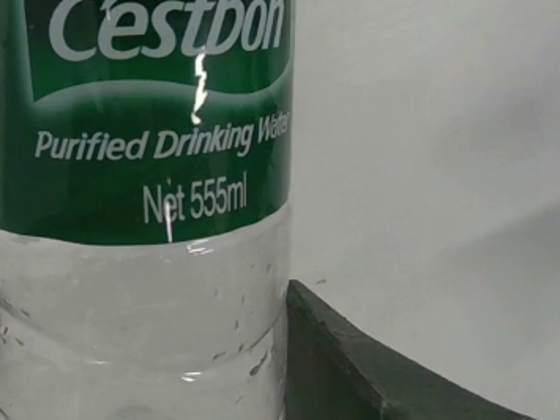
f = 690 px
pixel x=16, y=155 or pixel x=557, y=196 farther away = Pixel x=557, y=196
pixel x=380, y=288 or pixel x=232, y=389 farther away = Pixel x=380, y=288
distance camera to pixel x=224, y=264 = 4.0 inches
